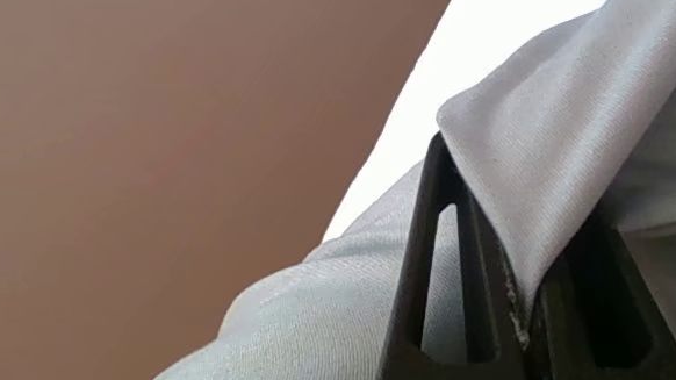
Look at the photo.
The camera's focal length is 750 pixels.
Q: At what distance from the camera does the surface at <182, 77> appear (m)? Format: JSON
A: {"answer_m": 1.66}
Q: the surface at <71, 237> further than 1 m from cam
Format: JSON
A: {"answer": true}
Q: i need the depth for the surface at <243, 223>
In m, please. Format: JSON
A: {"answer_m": 1.81}
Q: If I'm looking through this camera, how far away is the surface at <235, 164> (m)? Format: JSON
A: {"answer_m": 1.77}
